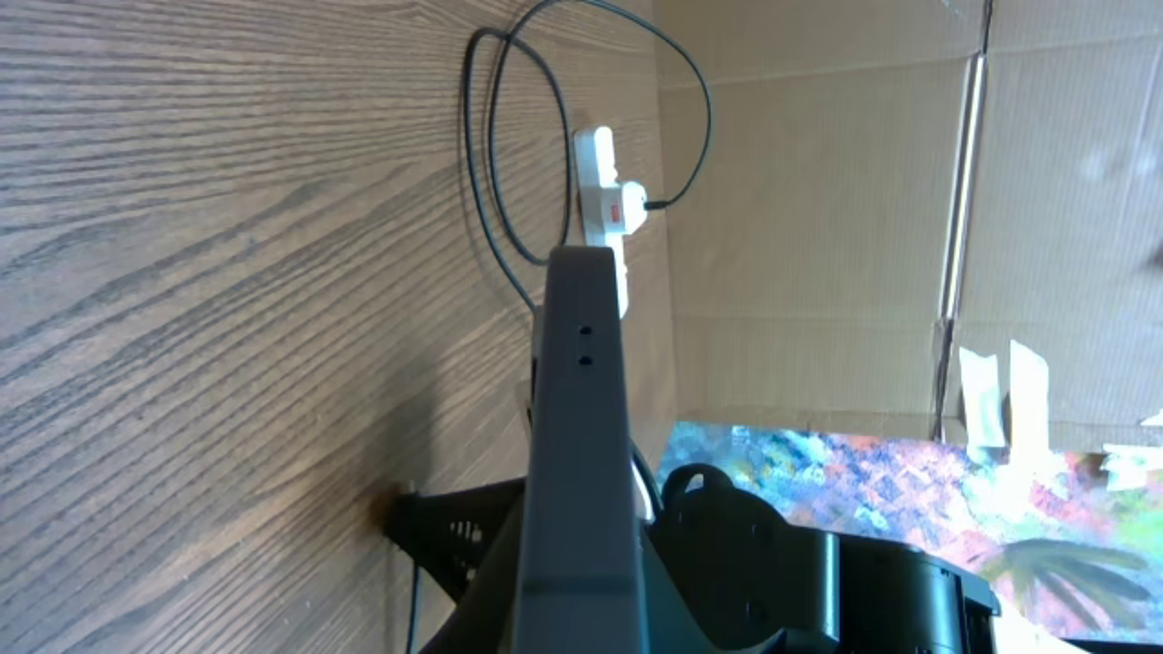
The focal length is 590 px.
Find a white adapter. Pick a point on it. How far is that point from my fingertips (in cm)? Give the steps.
Where the fingertips would meet: at (577, 537), depth ≈ 9.5 cm
White adapter: at (611, 198), depth ≈ 59.0 cm
Ahead = object depth - fingertip depth = 59.0 - 9.5 = 49.5 cm
Right of the fingertips ≈ 2.9 cm
Down from the fingertips ≈ -16.3 cm
Total distance = √(ahead² + right² + down²) = √(49.5² + 2.9² + (-16.3)²) = 52.2 cm
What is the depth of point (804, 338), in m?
0.99
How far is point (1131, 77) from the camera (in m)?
0.74
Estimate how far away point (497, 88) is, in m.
0.43
